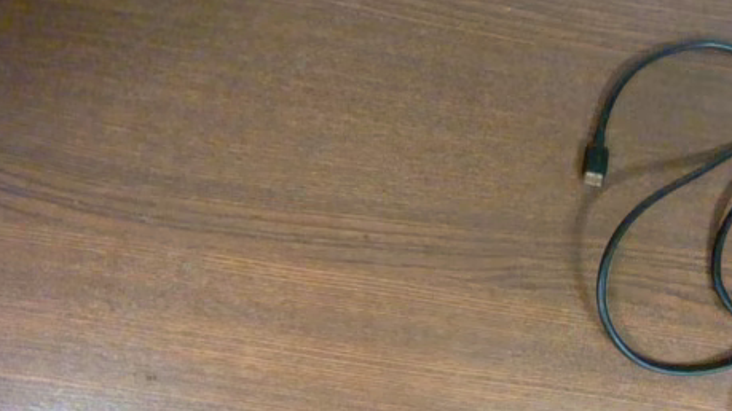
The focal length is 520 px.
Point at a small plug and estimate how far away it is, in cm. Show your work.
Pixel: (594, 163)
Endpoints: (591, 186), (598, 143)
Span in the image = sqrt((598 - 591)^2 + (186 - 143)^2) = 44 px
Actual span ≈ 2.9 cm
Depth = focal length * actual span / span in the image = 520 * 2.9 / 44 = 34.3 cm
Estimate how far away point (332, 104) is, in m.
0.345
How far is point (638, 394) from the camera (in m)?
0.343
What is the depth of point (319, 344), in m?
0.333
